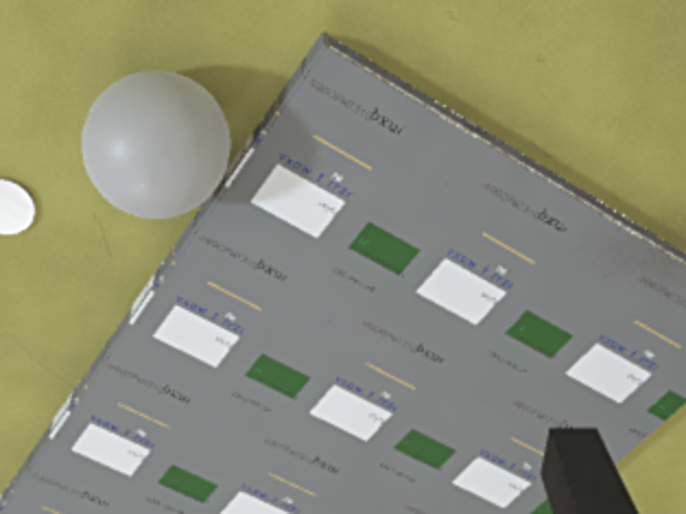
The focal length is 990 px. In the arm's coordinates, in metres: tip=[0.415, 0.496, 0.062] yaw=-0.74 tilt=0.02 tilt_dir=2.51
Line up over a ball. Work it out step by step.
Ball: at (156, 145)
Spot straight below the gripper: (246, 91)
Error right in the picture ≈ -0.021 m
Error up in the picture ≈ 0.002 m
Picture right, in the arm's axes = (cos(yaw), sin(yaw)) = (cos(-0.74), sin(-0.74)) = (0.738, -0.674)
Picture up, in the arm's axes = (-sin(yaw), cos(yaw)) = (0.674, 0.738)
Move = error right × picture right + error up × picture up = -0.021 × (0.738, -0.674) + 0.002 × (0.674, 0.738) = (-0.014, 0.016) m
Target = tip + move = (0.415, 0.496) + (-0.014, 0.016) = (0.401, 0.512) m
Distance to move = √((-0.014)² + 0.016²) = 0.021 m
Lined up to begin with (within 0.02 m)? 0.021 ≥ 0.02, so no
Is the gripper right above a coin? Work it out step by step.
Coin: at (3, 204)
Spot straight below the gripper: (246, 91)
Error right in the picture ≈ -0.074 m
Error up in the picture ≈ -0.038 m
Picture right, in the arm's axes = (cos(yaw), sin(yaw)) = (cos(-0.74), sin(-0.74)) = (0.738, -0.674)
Picture up, in the arm's axes = (-sin(yaw), cos(yaw)) = (0.674, 0.738)
Move = error right × picture right + error up × picture up = -0.074 × (0.738, -0.674) + (-0.038) × (0.674, 0.738) = (-0.080, 0.022) m
Target = tip + move = (0.415, 0.496) + (-0.080, 0.022) = (0.335, 0.518) m
Distance to move = √((-0.080)² + 0.022²) = 0.083 m
Lined up (within 0.02 m)? 0.083 ≥ 0.02, so no
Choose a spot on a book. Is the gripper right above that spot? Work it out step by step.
Book: at (355, 377)
Spot straight below the gripper: (246, 91)
Error right in the picture ≈ 0.034 m
Error up in the picture ≈ -0.096 m
Picture right, in the arm's axes = (cos(yaw), sin(yaw)) = (cos(-0.74), sin(-0.74)) = (0.738, -0.674)
Picture up, in the arm's axes = (-sin(yaw), cos(yaw)) = (0.674, 0.738)
Move = error right × picture right + error up × picture up = 0.034 × (0.738, -0.674) + (-0.096) × (0.674, 0.738) = (-0.040, -0.094) m
Target = tip + move = (0.415, 0.496) + (-0.040, -0.094) = (0.375, 0.402) m
Distance to move = √((-0.040)² + (-0.094)²) = 0.102 m
Lined up (within 0.02 m)? 0.102 ≥ 0.02, so no
